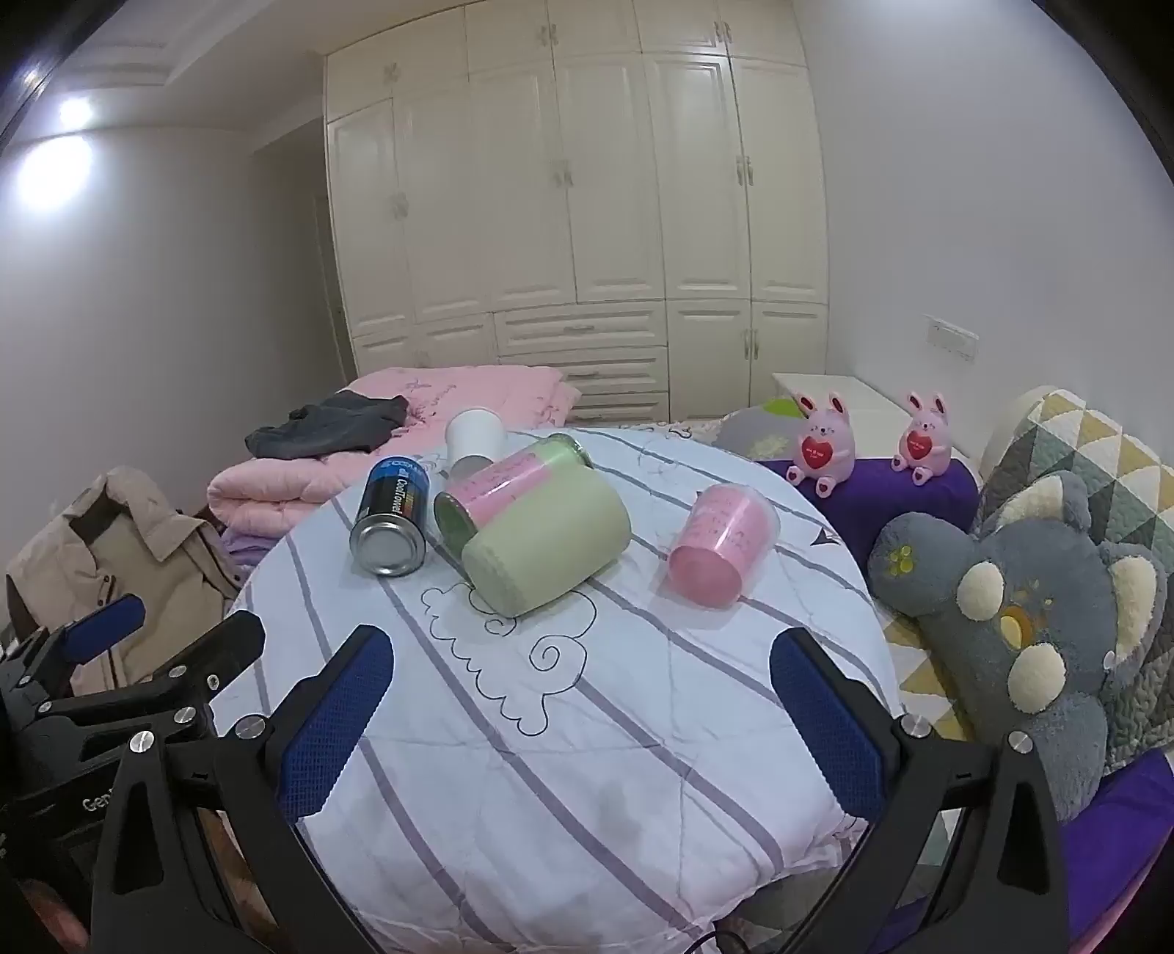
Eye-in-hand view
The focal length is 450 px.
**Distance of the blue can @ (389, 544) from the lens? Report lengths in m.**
0.340m.

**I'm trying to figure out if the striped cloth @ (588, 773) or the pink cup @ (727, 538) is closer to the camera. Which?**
The striped cloth.

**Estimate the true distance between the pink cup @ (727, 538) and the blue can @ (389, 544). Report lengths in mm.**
254mm.

